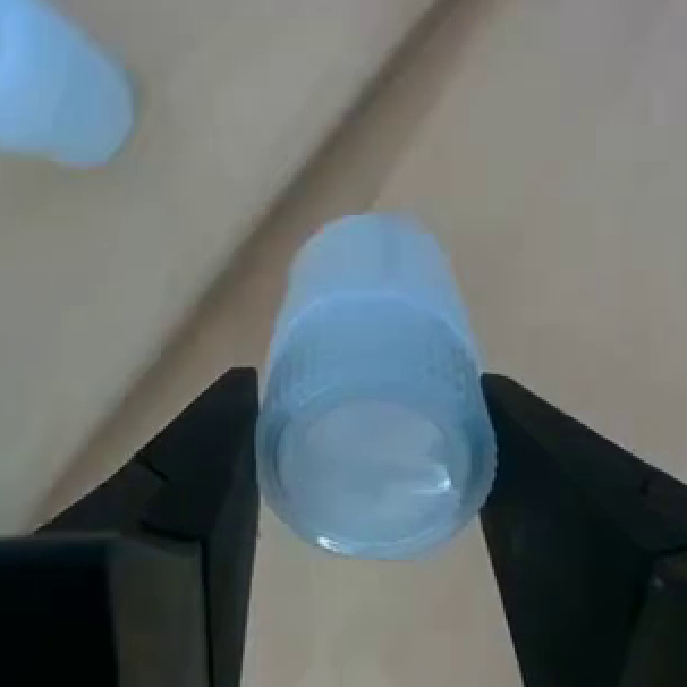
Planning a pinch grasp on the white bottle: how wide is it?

2.7 cm

